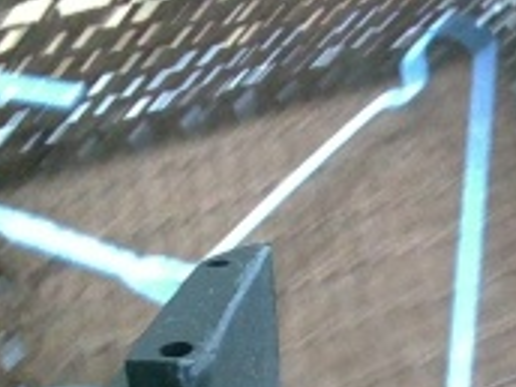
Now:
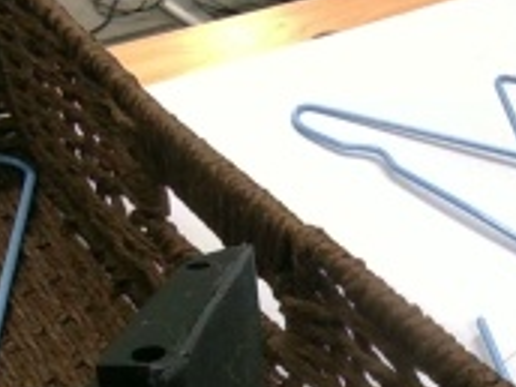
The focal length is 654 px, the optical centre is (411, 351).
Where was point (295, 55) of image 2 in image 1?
out of view
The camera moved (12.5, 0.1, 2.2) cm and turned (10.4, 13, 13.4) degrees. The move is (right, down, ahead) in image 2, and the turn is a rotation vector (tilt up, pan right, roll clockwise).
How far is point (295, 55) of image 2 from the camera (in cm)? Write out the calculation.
Same point in image 1: out of view, so can't triangulate
Depth: about 47.2 cm
